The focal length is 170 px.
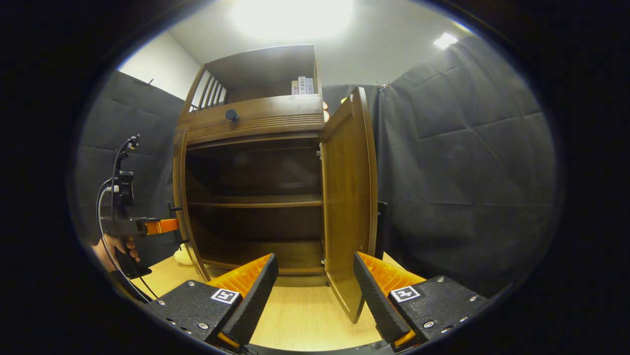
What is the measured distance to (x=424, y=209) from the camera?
649 mm

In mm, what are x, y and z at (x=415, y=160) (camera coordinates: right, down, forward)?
(546, -112, 758)

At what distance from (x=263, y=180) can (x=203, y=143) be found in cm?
38.2

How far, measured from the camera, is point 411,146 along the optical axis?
789 millimetres

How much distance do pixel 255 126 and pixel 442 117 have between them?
837 mm

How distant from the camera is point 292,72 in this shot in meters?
0.716

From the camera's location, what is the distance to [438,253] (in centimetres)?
50.0

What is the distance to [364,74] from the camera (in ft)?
3.927

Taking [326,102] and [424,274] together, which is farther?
[326,102]

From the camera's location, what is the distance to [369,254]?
176 mm

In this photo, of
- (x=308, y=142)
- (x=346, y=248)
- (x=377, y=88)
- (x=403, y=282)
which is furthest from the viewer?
(x=377, y=88)

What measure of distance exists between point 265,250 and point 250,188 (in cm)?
35.4

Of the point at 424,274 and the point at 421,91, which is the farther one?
the point at 421,91

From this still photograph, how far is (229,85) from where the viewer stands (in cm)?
75.8

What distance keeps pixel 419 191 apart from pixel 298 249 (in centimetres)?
67.4

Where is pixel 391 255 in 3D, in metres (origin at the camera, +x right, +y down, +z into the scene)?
(0.464, 0.530, 0.794)

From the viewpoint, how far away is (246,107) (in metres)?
0.460

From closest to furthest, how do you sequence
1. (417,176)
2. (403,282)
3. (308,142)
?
(403,282) < (308,142) < (417,176)

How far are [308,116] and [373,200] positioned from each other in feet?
1.261

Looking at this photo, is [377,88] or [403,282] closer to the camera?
[403,282]

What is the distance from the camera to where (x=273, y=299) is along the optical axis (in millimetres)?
371

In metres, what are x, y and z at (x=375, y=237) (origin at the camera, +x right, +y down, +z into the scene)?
(0.075, 0.084, 0.177)

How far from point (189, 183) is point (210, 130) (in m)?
0.274
